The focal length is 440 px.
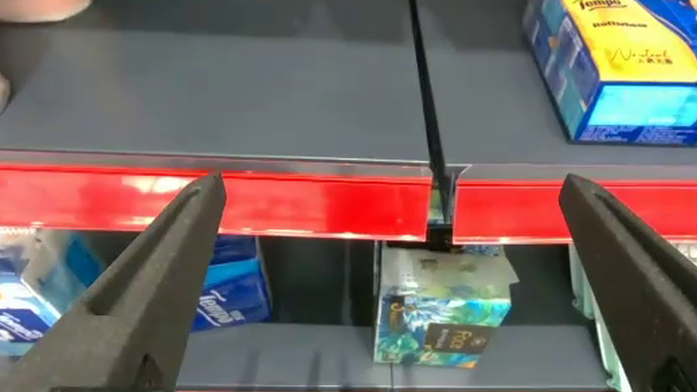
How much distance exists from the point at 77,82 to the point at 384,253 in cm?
31.1

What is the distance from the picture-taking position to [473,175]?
257mm

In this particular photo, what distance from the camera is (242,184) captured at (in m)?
0.254

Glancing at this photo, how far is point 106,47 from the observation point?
33.5cm

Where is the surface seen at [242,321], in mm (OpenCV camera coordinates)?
(-147, 178, 626)

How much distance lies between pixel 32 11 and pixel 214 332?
444 mm

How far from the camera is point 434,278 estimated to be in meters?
0.448

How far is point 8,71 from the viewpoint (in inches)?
12.39

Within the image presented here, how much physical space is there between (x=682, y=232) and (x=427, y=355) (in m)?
0.362

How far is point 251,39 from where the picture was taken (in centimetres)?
34.5

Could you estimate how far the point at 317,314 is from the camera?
642 millimetres

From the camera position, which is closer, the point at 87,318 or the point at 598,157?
the point at 87,318

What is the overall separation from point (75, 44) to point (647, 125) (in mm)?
396

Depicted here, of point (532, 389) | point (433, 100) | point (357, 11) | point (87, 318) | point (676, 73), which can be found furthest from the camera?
point (532, 389)

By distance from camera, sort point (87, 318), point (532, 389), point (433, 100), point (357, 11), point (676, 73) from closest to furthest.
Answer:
1. point (87, 318)
2. point (676, 73)
3. point (433, 100)
4. point (357, 11)
5. point (532, 389)

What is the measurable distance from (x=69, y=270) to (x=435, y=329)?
434mm

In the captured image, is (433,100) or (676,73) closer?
(676,73)

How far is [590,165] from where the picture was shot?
261 mm

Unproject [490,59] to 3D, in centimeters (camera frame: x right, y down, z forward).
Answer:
(10.8, -10.2, 33.1)

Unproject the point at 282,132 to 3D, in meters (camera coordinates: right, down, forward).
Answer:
(-0.039, -0.039, 0.275)

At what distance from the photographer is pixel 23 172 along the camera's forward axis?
0.253 m

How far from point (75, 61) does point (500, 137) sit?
301mm

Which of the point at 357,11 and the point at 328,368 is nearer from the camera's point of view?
the point at 357,11
